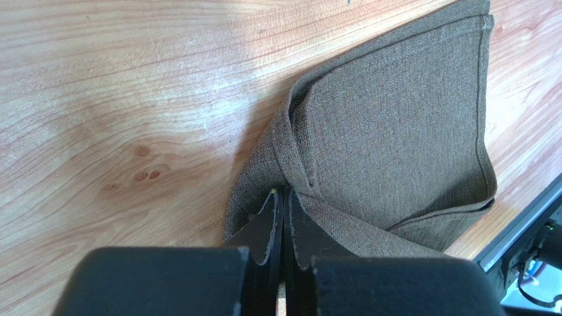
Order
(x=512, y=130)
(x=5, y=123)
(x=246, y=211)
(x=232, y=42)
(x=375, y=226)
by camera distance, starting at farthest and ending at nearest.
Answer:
(x=512, y=130) > (x=375, y=226) > (x=246, y=211) > (x=232, y=42) > (x=5, y=123)

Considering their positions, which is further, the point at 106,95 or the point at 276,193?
the point at 276,193

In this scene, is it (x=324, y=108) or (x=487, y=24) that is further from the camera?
(x=487, y=24)

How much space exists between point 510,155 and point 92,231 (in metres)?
0.39

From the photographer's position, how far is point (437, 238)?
261 mm

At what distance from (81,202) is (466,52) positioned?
0.26m

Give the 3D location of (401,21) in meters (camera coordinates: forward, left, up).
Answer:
(0.169, -0.070, 0.083)

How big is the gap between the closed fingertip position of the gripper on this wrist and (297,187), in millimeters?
12

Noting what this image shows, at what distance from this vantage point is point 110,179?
11.1cm

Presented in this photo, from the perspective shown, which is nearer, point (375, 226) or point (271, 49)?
point (271, 49)

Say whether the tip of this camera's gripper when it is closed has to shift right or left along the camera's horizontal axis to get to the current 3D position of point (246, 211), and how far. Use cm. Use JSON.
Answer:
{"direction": "left", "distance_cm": 1.9}

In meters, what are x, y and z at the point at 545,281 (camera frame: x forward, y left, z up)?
(0.442, -0.407, -0.189)

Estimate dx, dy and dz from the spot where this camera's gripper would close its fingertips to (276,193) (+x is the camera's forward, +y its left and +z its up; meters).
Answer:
(-0.015, 0.003, 0.003)

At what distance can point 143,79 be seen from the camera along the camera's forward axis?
10.7cm

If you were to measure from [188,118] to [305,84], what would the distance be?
6.1 centimetres

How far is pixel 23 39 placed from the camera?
8.7cm

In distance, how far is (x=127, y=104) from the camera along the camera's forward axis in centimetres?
10.7

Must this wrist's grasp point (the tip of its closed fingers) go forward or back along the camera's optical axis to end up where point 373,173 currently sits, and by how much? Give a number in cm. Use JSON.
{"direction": "forward", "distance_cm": 4.4}

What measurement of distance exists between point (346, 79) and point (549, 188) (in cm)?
45.6

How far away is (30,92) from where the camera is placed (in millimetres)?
92

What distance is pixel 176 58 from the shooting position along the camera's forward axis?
0.11 m

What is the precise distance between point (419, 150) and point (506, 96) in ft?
0.44

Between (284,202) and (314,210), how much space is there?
1.98 inches

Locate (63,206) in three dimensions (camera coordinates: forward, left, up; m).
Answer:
(0.106, 0.083, -0.017)

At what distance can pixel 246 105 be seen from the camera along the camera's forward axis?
13.2 centimetres

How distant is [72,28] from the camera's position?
9.3cm

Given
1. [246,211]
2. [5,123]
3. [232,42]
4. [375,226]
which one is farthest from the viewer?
[375,226]
